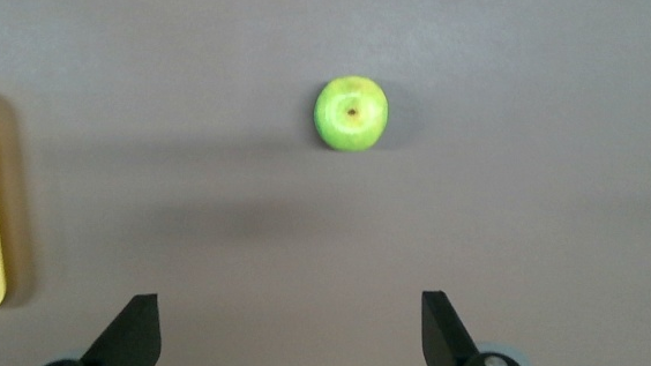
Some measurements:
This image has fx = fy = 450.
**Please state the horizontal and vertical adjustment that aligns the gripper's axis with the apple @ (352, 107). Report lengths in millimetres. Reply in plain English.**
The in-plane displacement from the gripper axis to the apple @ (352, 107) amounts to 46 mm right and 57 mm up.

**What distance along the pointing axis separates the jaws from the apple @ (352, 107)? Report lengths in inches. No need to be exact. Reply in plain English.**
Measured along the approach axis, the fingertips are short of the apple @ (352, 107) by 11 in.

